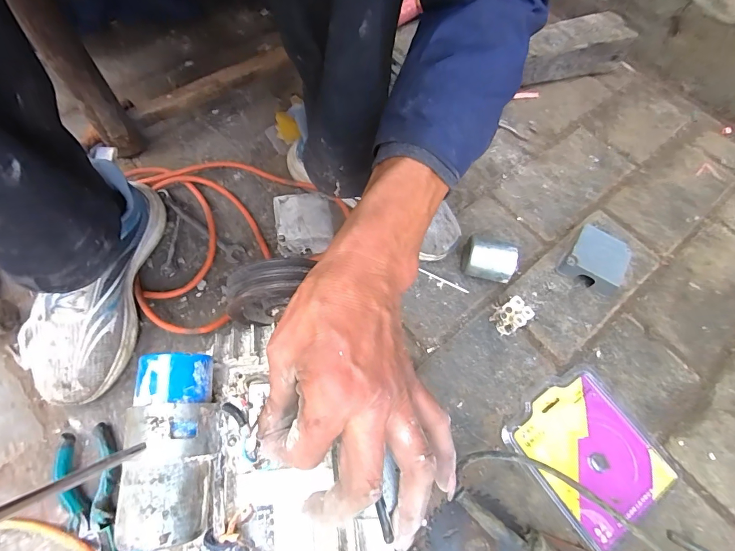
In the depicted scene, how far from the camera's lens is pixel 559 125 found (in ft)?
2.273

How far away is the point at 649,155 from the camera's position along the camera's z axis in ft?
2.202

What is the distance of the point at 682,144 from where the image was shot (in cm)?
70.5

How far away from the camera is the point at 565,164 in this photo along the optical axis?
64.6 cm

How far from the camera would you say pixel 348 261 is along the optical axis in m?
0.231

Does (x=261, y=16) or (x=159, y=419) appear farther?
(x=261, y=16)

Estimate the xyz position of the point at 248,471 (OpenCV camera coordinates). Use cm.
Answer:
(-8.3, 13.6, 27.0)

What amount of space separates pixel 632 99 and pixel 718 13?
0.160 meters

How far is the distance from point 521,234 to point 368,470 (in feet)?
1.521

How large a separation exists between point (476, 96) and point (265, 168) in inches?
16.52

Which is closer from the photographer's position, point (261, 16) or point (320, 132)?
point (320, 132)

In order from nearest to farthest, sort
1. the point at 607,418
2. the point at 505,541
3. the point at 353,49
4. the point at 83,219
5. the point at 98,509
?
the point at 353,49 → the point at 83,219 → the point at 505,541 → the point at 98,509 → the point at 607,418

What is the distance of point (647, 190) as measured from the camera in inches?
24.61

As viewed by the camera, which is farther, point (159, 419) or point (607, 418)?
point (607, 418)

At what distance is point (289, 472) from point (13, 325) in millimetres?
417

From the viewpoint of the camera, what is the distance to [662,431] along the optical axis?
467mm

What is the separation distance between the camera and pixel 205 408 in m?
0.264

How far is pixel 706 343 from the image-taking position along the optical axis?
1.691 ft

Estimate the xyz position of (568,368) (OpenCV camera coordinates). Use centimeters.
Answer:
(25.1, 11.7, 49.3)

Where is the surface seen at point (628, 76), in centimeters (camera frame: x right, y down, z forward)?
(50.9, -38.9, 77.6)

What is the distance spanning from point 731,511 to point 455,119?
1.755ft

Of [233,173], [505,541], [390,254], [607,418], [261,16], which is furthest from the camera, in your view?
[261,16]

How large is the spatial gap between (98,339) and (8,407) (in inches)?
5.68
